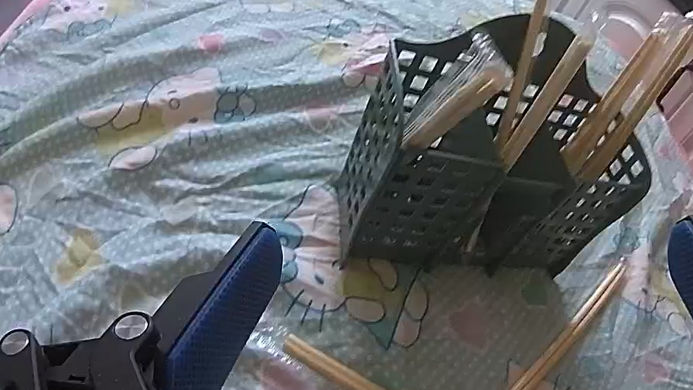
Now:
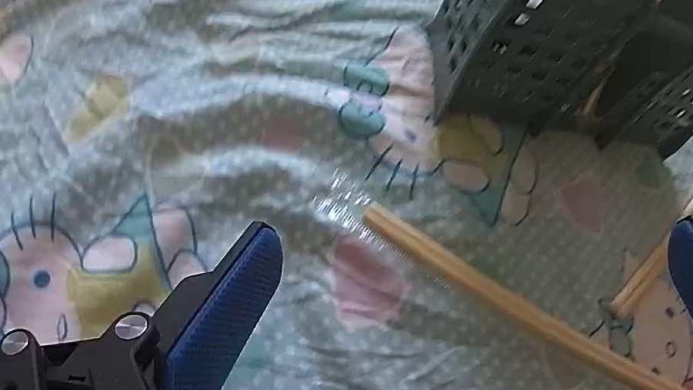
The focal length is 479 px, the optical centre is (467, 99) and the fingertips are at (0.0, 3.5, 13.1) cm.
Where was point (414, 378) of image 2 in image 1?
out of view
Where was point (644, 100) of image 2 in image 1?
[519, 236]
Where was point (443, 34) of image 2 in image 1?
[345, 191]
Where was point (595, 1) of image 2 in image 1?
[454, 174]
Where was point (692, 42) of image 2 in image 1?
[550, 192]
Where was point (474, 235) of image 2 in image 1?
[372, 357]
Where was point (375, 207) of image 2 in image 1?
[293, 337]
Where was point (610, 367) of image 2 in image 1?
out of view
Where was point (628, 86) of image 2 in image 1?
[501, 228]
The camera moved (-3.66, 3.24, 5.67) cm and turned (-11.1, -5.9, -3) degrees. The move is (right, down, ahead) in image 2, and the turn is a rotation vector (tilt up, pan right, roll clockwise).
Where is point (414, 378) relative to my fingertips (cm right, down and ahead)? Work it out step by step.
Same point in image 1: out of view, so can't triangulate
Depth by eye ≈ 15.7 cm
Right of the camera ≈ -2.0 cm
Down from the camera ≈ 10.5 cm
Offset = (right, down, depth) - fingertips = (-2.0, 10.5, 15.7) - (0.0, 3.5, 13.1) = (-2.0, 7.0, 2.6) cm
Is that point where the fingertips would close? no
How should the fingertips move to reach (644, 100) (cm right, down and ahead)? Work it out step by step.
Same point in image 1: (519, 236)
Lens distortion: too large to triangulate
Depth by eye ≈ 25.8 cm
Right of the camera ≈ 10.0 cm
Down from the camera ≈ 0.0 cm
Offset = (right, down, depth) - fingertips = (10.0, 0.0, 25.8) - (0.0, 3.5, 13.1) = (10.0, -3.5, 12.7) cm
Is that point where the fingertips would close? no
